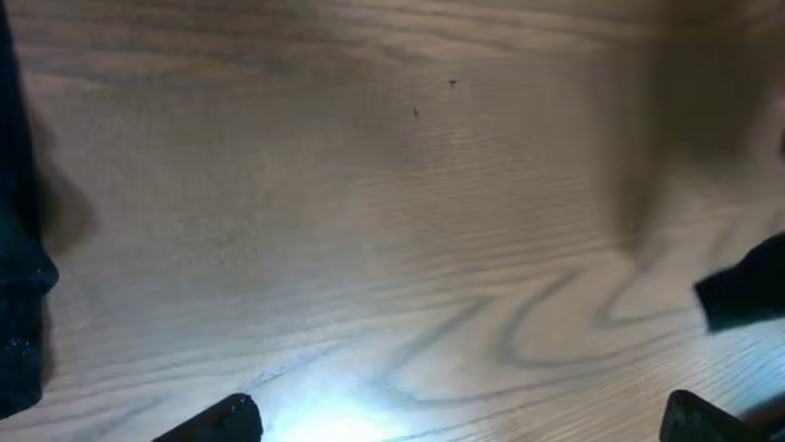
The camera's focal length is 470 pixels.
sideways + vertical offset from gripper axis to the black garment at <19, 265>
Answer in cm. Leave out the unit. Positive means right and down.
-18.6, 2.2

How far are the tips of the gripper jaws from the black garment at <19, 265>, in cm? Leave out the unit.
21.5

